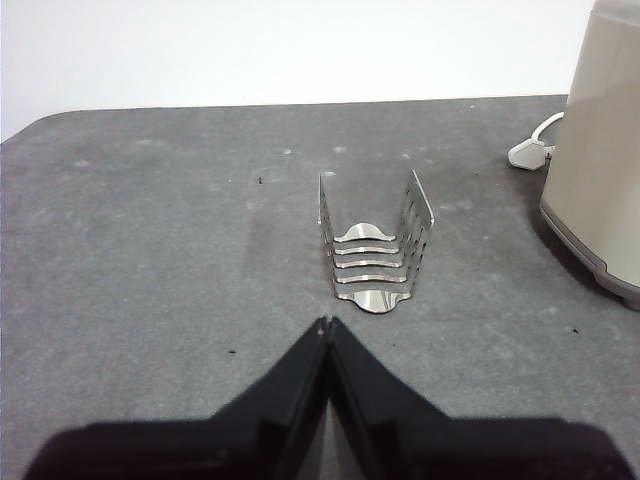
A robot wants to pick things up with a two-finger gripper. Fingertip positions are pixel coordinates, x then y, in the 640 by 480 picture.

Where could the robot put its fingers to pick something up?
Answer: [[308, 232], [343, 230]]

